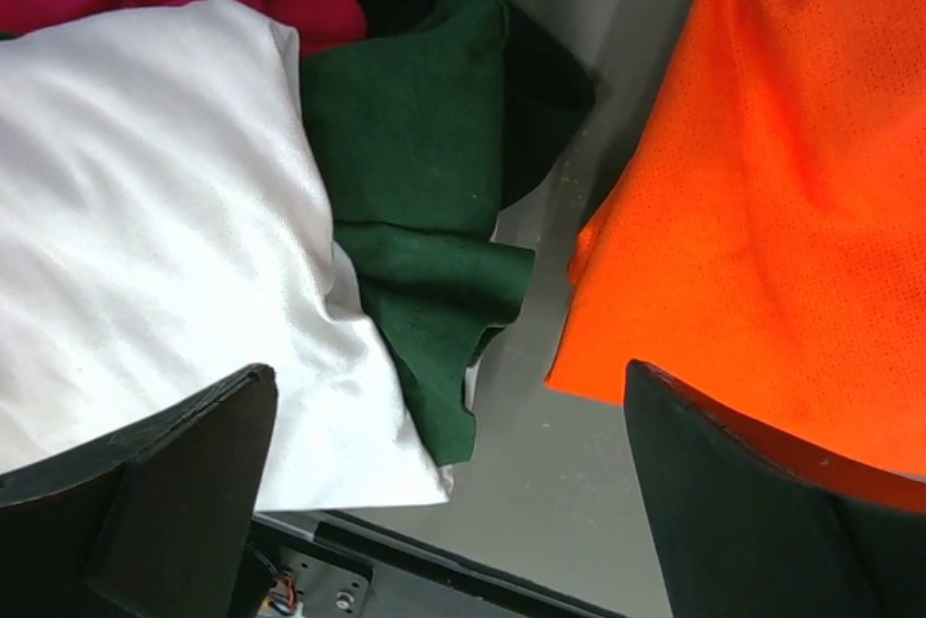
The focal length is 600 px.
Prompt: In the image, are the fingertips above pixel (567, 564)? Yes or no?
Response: yes

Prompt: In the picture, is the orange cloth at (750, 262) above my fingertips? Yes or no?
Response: yes

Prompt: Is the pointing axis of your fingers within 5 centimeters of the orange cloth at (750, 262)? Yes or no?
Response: no

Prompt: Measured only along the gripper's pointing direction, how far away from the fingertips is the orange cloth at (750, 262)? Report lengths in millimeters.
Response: 56 millimeters

